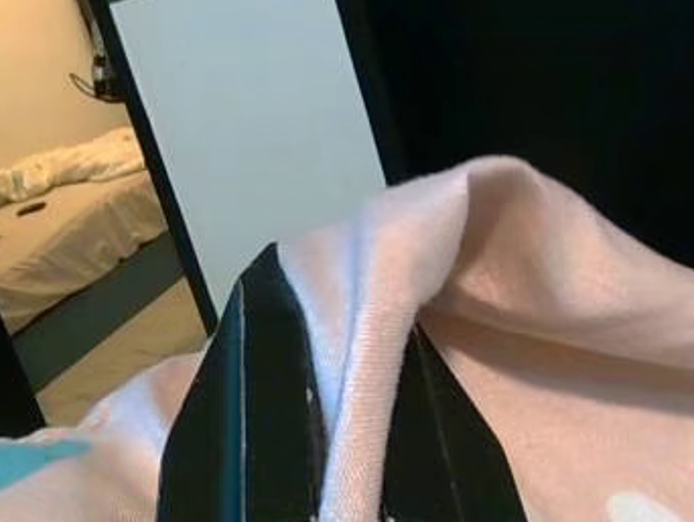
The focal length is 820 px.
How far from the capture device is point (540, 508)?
109 millimetres

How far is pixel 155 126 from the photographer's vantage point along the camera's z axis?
1092 mm

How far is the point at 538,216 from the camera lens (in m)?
0.104

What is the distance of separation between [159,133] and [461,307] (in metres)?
1.038

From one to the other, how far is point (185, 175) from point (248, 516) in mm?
1071

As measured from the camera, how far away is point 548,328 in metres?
0.110

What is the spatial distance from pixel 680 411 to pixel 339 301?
60 mm

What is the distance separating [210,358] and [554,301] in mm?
46

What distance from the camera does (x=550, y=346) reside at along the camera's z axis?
0.116m

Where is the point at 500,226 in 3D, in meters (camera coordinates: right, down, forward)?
(0.018, -0.004, 0.102)

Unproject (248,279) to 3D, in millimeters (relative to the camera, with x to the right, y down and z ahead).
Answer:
(-11, 2, 91)

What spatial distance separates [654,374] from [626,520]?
20 millimetres

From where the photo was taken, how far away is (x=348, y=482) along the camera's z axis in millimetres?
70

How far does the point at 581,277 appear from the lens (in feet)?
0.351

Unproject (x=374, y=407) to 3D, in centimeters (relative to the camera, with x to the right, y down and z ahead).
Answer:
(0.2, 1.3, 7.5)

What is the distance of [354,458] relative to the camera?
2.81 inches

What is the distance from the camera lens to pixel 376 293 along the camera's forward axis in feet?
0.271
